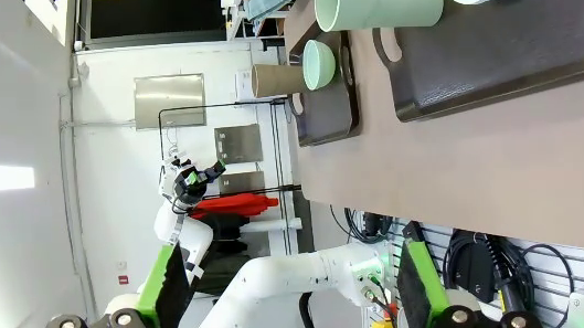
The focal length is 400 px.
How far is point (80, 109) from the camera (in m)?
3.859
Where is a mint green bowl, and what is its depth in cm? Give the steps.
Pixel: (319, 61)
Endpoints: (319, 42), (319, 87)
Apparent span = 87 - 42 = 45 px
Actual span ≈ 9.9 cm
Distance from the camera = focal length · actual span / apparent span = 400 · 9.9 / 45 = 88.0 cm
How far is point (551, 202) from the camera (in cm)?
35.3
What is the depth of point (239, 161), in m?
4.331
